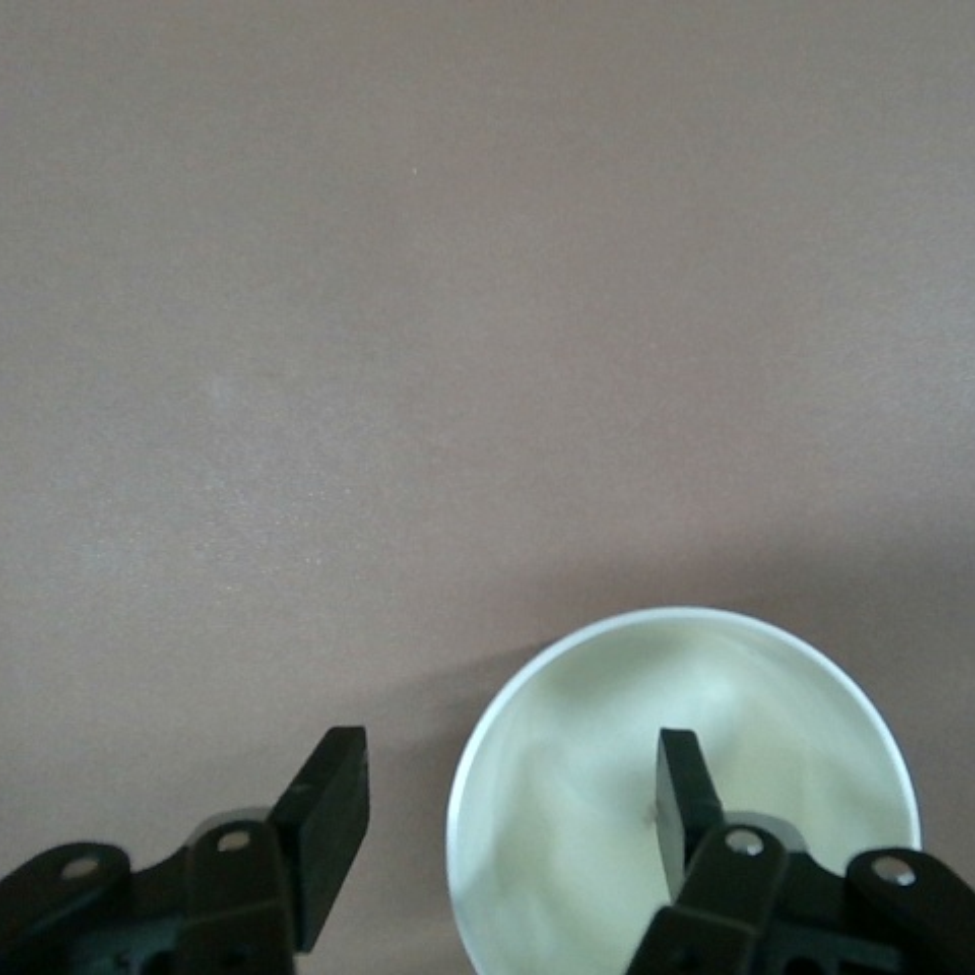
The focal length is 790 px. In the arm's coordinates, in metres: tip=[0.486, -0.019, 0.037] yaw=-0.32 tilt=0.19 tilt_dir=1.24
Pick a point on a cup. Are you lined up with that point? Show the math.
Cup: pixel (555, 858)
Spot straight below the gripper: (515, 767)
Error right in the picture ≈ 0.009 m
Error up in the picture ≈ -0.022 m
Picture right, in the arm's axes = (cos(yaw), sin(yaw)) = (cos(-0.32), sin(-0.32)) = (0.949, -0.315)
Picture up, in the arm's axes = (-sin(yaw), cos(yaw)) = (0.315, 0.949)
Move = error right × picture right + error up × picture up = 0.009 × (0.949, -0.315) + (-0.022) × (0.315, 0.949) = (0.002, -0.024) m
Target = tip + move = (0.486, -0.019) + (0.002, -0.024) = (0.488, -0.043) m
Distance to move = √(0.002² + (-0.024)²) = 0.024 m
Lined up (within 0.02 m)? 0.024 ≥ 0.02, so no
